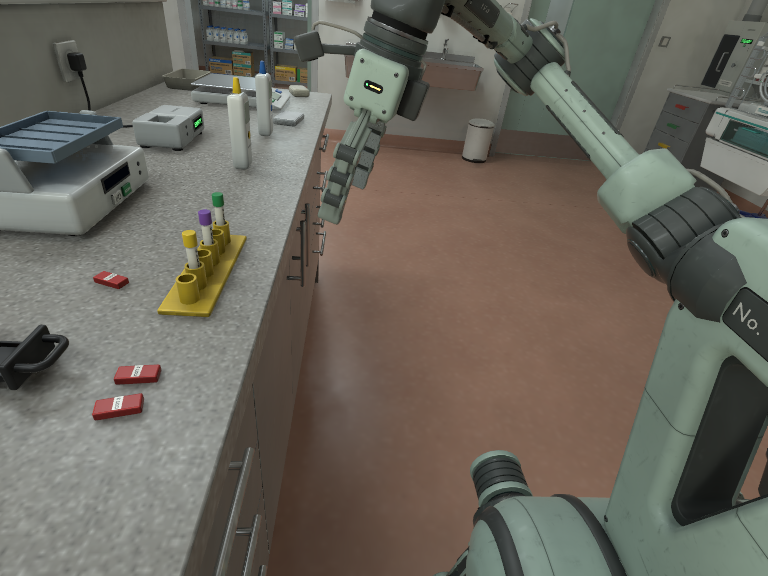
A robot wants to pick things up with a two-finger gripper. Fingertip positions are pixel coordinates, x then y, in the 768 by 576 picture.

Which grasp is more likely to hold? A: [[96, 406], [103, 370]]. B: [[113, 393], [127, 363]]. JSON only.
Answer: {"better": "B", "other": "misses"}

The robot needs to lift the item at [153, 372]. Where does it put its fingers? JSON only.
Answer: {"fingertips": [[133, 392], [144, 363]]}

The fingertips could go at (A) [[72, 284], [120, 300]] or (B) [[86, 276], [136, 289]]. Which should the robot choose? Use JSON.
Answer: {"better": "B", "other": "misses"}

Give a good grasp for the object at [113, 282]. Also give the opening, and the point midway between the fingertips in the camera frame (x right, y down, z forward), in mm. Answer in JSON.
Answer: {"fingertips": [[97, 291], [125, 273]], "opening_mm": 45, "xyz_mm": [-344, -7, 542]}

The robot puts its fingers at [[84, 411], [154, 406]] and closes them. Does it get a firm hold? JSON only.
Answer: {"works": true}

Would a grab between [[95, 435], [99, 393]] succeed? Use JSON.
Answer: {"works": true}

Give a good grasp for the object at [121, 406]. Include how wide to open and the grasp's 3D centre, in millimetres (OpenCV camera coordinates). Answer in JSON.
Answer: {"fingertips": [[116, 426], [122, 393]], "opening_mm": 39, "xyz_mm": [-238, 109, 387]}

